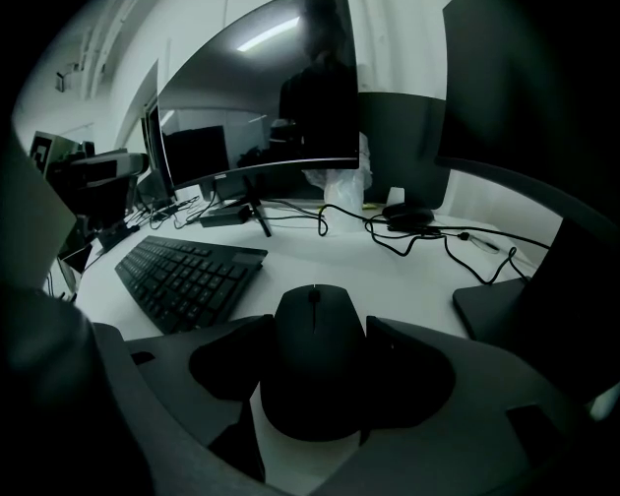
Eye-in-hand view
From where the camera stands, is the black mouse located at x=317, y=355 or the keyboard located at x=182, y=277 closer?
A. the black mouse B. the keyboard
=> A
Depth order question: does the surface at x=404, y=307 come after the white worktop located at x=390, y=267 going away from the camera?
A. No B. Yes
=> A
The surface at x=377, y=277 and the surface at x=353, y=169: which is further from the camera?
A. the surface at x=377, y=277 B. the surface at x=353, y=169
=> B
distance the keyboard located at x=182, y=277 and the white worktop located at x=390, y=267
A. 26 centimeters B. 40 centimeters C. 96 centimeters D. 62 centimeters
=> A
How far is the surface at x=430, y=308 from where the picture was taken?
A. 7 centimeters B. 12 centimeters
=> B
When you look at this photo, can you tell me which of the two, the surface at x=385, y=228 or the surface at x=206, y=263, is positioned farther away from the camera that took it?
A. the surface at x=385, y=228 B. the surface at x=206, y=263
=> A
